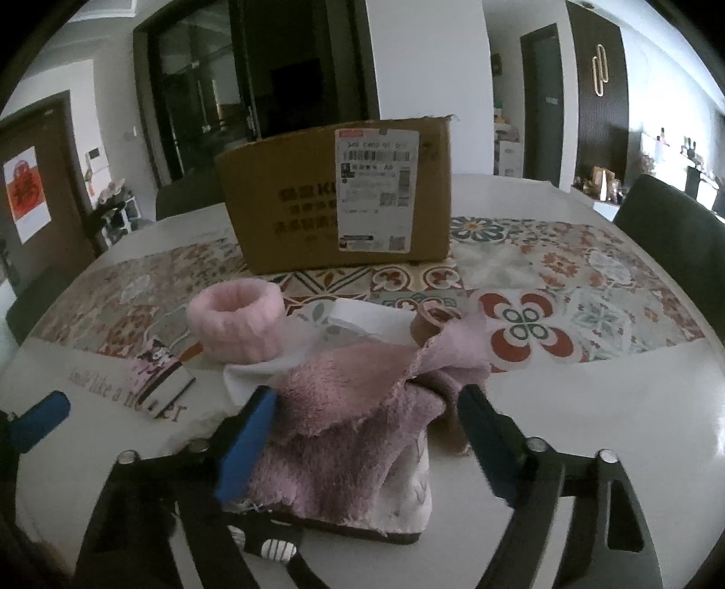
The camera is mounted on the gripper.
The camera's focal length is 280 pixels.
lens-to-fuzzy mauve cloth at <354, 421> distance: 0.112 metres
lens-to-spot at <222, 319> distance: 0.179 metres
lens-to-patterned table runner at <566, 281> distance: 0.248 metres
lens-to-cardboard box at <335, 199> distance: 0.252 metres
lens-to-spot at <430, 326> distance: 0.164 metres
lens-to-white cloth at <362, 317> distance: 0.185 metres
the spot at <469, 479> depth: 0.126 metres
the spot at <543, 161> depth estimate: 2.373 metres
